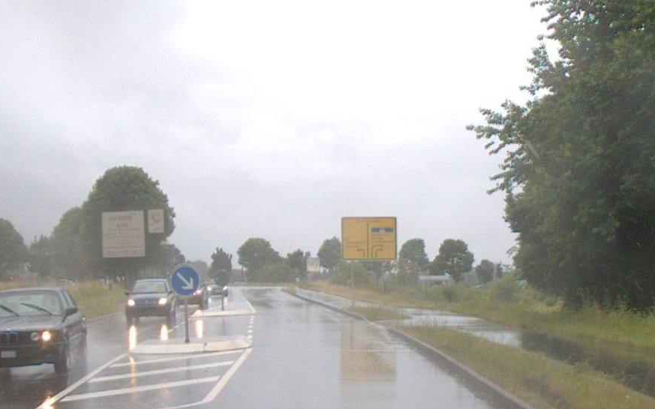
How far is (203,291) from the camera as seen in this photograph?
24.8m

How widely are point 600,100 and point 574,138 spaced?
7.89 ft

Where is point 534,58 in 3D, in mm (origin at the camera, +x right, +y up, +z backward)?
(6783, 4535, -39475)

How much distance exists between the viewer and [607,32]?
3597cm

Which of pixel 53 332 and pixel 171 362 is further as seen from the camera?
pixel 171 362

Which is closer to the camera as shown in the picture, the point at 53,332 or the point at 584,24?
the point at 53,332

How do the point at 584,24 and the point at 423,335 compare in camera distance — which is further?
the point at 584,24

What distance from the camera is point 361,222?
78838 millimetres

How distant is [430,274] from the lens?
7853cm

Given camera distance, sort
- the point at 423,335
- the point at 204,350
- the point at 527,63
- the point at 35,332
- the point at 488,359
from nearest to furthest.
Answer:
the point at 488,359 < the point at 35,332 < the point at 204,350 < the point at 423,335 < the point at 527,63

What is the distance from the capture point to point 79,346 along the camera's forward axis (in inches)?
834

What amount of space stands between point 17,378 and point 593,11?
22323mm

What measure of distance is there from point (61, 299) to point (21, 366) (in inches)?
96.3

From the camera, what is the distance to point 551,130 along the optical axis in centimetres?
3602

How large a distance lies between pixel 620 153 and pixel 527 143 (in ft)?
18.5

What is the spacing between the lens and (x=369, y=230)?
78816 mm

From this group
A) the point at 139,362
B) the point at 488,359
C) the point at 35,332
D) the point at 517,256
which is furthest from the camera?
the point at 517,256

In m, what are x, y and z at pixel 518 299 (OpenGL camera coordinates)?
(7.04, -3.32, -44.10)

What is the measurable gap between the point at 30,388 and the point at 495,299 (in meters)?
26.5

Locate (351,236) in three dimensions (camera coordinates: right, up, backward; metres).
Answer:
(1.56, -2.00, -78.79)

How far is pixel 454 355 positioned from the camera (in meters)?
20.6

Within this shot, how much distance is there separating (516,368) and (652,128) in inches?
633

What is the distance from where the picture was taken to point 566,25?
119 ft
